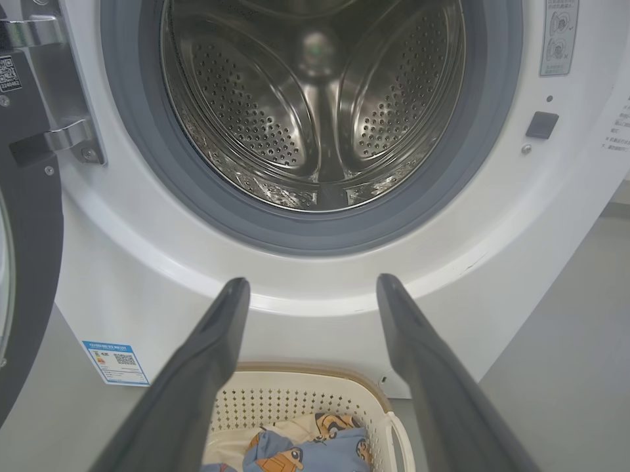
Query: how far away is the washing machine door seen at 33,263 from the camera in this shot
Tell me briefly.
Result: Somewhere near 23.4 cm.
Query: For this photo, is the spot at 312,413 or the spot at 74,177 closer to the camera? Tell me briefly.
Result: The spot at 74,177, it seems.
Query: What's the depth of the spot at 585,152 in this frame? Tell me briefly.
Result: About 26.4 cm from the camera.
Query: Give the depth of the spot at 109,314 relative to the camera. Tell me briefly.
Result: I'd say 38.2 cm.
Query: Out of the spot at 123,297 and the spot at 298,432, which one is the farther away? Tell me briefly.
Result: The spot at 298,432 is the farther one.
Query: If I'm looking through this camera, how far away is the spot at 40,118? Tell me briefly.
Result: I'd estimate 22.2 cm.
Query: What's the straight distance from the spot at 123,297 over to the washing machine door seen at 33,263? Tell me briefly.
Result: It comes to 13.9 cm.
